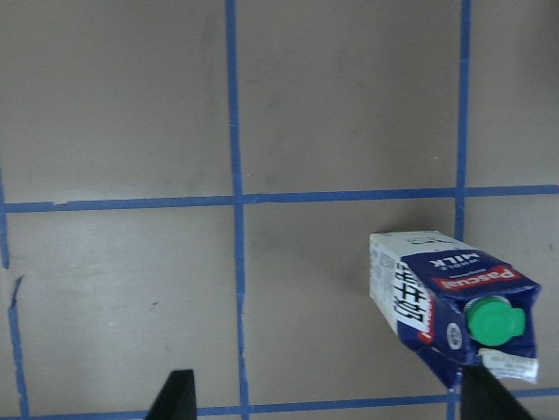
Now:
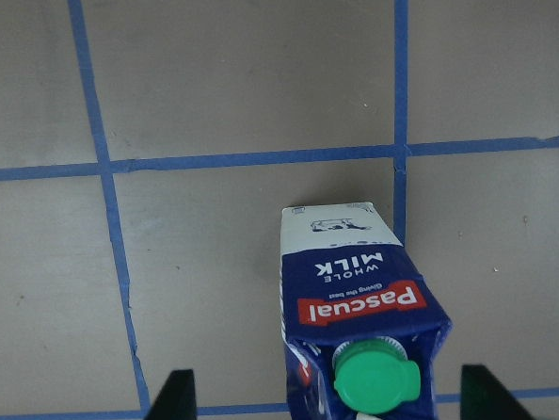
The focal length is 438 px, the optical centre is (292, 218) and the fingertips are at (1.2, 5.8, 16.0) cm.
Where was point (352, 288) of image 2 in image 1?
[464, 272]
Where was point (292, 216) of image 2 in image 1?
[383, 237]
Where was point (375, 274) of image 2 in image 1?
[478, 264]
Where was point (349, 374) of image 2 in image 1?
[479, 318]
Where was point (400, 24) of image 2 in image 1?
[462, 103]
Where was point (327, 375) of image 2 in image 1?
[464, 319]
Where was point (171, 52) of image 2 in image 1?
[297, 116]
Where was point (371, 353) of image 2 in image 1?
[493, 303]
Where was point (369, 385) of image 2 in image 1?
[492, 325]
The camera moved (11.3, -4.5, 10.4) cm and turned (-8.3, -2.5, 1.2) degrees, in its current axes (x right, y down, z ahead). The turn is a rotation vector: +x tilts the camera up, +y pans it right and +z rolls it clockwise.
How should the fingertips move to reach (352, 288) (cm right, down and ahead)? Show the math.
Same point in image 1: (464, 272)
Lens distortion: small
Without the rotation = (464, 272) rotated by (8.3, 2.5, -1.2) degrees = (486, 205)
Shift in x = 486 - 352 = 134 px
Pixels from centre = 486 - 292 = 194 px
Depth = (focal length * move right - pixels from centre * move ahead) / shift = (438 * 11.3 - 194 * 10.4) / 134 = (4949.4 - 2017.6) / 134 = 2931.8 / 134 = 21.9 cm
Right of the camera = (x - centre x) * depth / focal length = (352 - 292) * 21.9 / 438 = 3.0 cm
Down from the camera = (y - centre y) * depth / focal length = (288 - 218) * 21.9 / 438 = 3.5 cm
From the fingertips = (right, down, depth) - fingertips = (3.0, 3.5, 21.9) - (1.2, 5.8, 16.0) = (1.8, -2.3, 5.9) cm
Between the fingers? no
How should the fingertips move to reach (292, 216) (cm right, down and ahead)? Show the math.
Same point in image 1: (383, 237)
Lens distortion: small
Without the rotation = (383, 237) rotated by (8.3, 2.5, -1.2) degrees = (403, 171)
Shift in x = 403 - 292 = 111 px
Pixels from centre = 403 - 292 = 111 px
Depth = (focal length * move right - pixels from centre * move ahead) / shift = (438 * 11.3 - 111 * 10.4) / 111 = (4949.4 - 1154.4) / 111 = 3795 / 111 = 34.2 cm
Right of the camera = (x - centre x) * depth / focal length = (292 - 292) * 34.2 / 438 = 0.0 cm
Down from the camera = (y - centre y) * depth / focal length = (216 - 218) * 34.2 / 438 = -0.2 cm
From the fingertips = (right, down, depth) - fingertips = (0.0, -0.2, 34.2) - (1.2, 5.8, 16.0) = (-1.2, -6.0, 18.2) cm
Between the fingers? no
